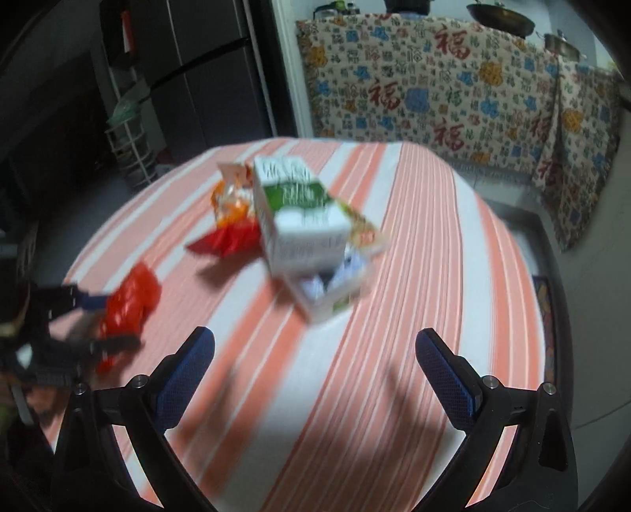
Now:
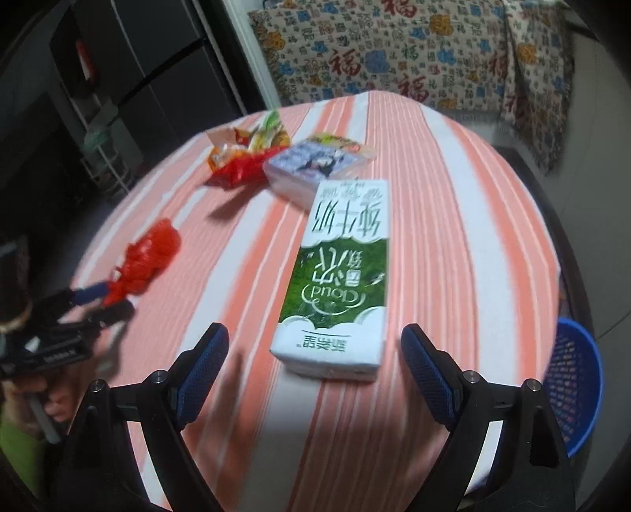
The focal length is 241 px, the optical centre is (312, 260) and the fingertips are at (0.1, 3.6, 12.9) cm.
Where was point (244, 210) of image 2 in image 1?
[233, 281]
